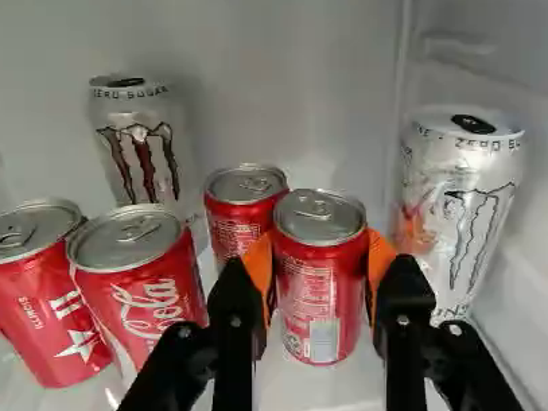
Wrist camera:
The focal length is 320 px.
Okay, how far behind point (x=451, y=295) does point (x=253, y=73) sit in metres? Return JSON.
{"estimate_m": 0.122}

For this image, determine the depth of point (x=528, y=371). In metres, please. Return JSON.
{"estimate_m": 0.179}

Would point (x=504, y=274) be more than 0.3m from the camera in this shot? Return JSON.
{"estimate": false}

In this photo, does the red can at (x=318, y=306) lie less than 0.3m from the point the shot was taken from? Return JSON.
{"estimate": true}

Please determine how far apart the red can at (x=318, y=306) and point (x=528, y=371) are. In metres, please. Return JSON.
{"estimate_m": 0.136}

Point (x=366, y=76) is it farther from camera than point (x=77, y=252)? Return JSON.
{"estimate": true}

